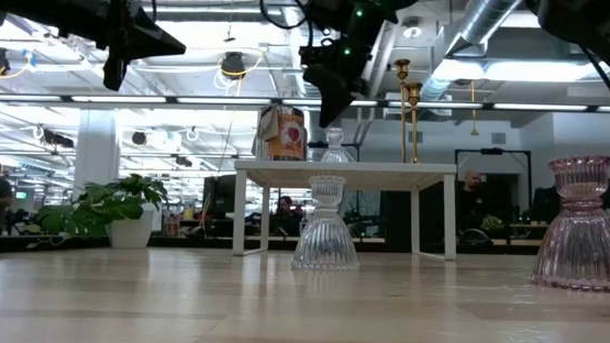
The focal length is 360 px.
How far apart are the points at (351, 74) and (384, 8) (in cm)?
10.7
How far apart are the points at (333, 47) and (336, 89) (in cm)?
9.8
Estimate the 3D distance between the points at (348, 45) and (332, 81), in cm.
8.7
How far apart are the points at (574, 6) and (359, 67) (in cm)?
29.0
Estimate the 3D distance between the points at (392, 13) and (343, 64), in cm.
10.6
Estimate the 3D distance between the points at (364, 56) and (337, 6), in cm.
9.2
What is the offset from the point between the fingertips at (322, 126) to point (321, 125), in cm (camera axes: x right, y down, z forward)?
-0.2, -0.1, -0.5
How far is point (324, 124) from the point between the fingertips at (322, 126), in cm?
1.1
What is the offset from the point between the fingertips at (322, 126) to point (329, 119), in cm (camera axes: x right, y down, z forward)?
1.2, -1.0, -2.0
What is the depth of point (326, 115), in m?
0.636
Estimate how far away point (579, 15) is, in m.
0.427
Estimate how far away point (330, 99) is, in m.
0.623
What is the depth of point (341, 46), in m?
0.582
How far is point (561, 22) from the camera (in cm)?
46.0
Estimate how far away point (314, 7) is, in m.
0.598
